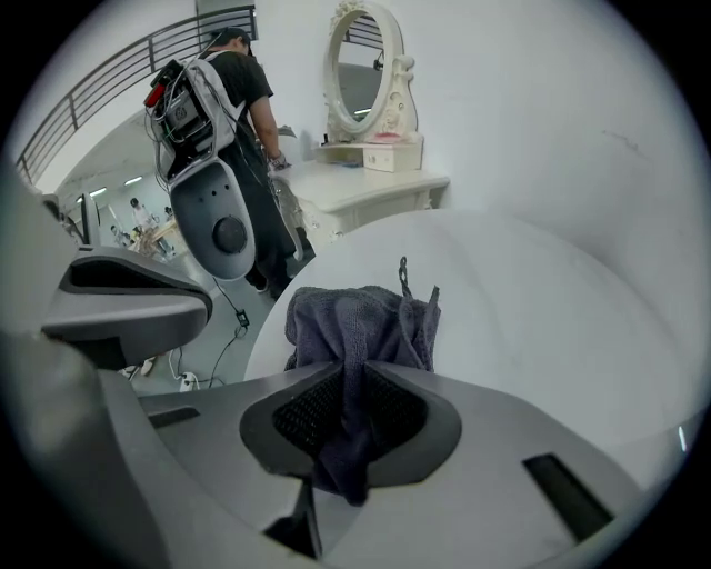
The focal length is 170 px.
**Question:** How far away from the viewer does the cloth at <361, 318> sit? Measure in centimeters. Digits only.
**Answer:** 11.5

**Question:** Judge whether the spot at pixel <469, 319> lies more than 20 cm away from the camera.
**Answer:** no

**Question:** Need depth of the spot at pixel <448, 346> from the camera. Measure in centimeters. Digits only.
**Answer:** 11.5

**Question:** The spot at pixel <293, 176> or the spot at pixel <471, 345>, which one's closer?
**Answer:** spot at pixel <471, 345>

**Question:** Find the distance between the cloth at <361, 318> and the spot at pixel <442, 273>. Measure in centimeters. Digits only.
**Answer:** 11.0

